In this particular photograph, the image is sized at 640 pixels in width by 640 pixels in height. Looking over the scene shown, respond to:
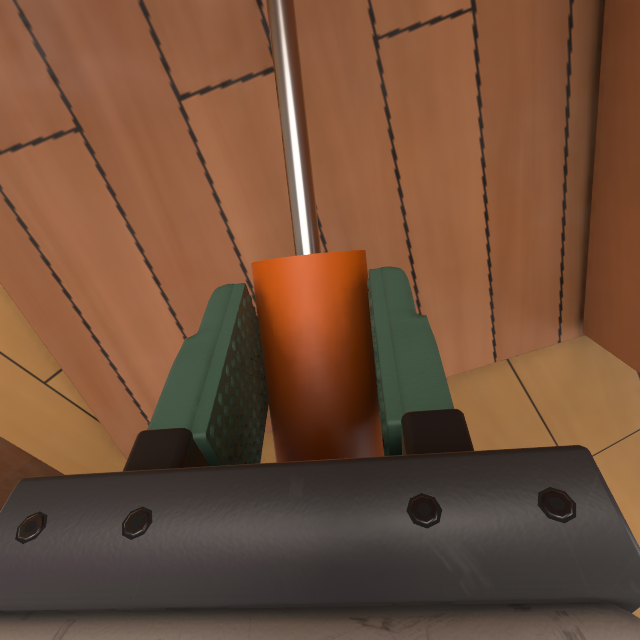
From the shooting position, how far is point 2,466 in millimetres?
1210

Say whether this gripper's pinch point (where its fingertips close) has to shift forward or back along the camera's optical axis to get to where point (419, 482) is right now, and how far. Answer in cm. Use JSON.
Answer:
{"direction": "back", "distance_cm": 7.0}

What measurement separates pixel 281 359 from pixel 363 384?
0.082 feet

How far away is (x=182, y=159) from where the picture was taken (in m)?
0.213

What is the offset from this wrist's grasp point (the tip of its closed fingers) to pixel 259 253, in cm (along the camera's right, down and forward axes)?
(-3.4, -4.0, 11.0)

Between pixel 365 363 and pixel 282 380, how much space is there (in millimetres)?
25

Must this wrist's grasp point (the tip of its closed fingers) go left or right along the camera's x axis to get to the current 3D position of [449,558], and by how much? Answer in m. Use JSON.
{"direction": "right", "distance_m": 0.018}

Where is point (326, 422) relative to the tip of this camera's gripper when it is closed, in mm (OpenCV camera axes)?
(3, 28, -15)

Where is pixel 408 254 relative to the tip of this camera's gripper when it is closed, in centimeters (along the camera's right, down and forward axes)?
(5.6, -4.2, 12.4)

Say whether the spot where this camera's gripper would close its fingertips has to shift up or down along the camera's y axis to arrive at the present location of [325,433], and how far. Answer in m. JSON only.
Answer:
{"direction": "down", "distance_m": 0.031}

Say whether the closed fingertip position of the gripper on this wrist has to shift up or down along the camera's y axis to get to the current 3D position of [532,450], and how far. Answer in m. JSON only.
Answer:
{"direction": "down", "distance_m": 0.019}

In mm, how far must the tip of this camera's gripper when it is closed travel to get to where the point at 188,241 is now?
133

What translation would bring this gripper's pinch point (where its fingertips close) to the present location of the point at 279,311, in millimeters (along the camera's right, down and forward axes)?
(-10, -3, -16)

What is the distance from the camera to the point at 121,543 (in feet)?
0.201

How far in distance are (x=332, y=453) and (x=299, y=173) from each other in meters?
0.082

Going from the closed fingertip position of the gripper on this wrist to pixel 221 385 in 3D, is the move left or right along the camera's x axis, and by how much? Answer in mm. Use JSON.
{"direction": "left", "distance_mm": 21}

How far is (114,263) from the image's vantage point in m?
0.232

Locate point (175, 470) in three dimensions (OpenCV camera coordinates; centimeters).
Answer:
(-2.4, 2.5, 6.9)

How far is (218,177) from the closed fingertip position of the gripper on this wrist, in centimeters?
12.8

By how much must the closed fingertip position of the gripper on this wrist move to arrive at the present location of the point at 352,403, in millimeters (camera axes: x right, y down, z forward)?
(11, 23, -14)
